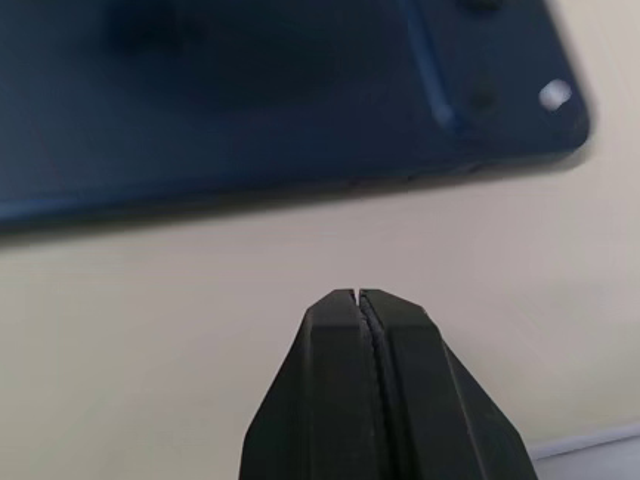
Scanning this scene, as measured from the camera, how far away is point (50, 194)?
0.367ft

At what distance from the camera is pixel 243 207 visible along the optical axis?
0.426 feet

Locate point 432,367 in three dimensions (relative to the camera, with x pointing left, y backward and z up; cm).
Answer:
(-1.3, -7.0, -1.5)

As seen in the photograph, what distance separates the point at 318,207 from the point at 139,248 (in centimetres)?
4.2

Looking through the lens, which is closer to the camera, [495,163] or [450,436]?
[450,436]

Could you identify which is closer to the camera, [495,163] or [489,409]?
[489,409]

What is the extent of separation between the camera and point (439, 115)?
0.15 metres

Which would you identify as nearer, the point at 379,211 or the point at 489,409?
the point at 489,409

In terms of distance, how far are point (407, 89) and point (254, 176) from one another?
4.8 centimetres

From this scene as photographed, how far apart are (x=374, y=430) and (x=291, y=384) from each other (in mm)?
12

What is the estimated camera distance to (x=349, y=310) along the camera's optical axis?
0.08 metres

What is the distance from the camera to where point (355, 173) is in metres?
0.14

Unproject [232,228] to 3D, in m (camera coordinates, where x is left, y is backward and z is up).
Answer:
(0.019, -0.128, 0.003)

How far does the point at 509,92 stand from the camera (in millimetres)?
154

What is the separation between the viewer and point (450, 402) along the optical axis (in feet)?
0.21

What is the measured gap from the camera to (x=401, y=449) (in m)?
0.06

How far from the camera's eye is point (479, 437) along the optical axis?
63 mm

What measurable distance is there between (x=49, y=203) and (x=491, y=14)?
12.1cm

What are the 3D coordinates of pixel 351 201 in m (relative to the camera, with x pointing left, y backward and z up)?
(-0.007, -0.140, 0.009)
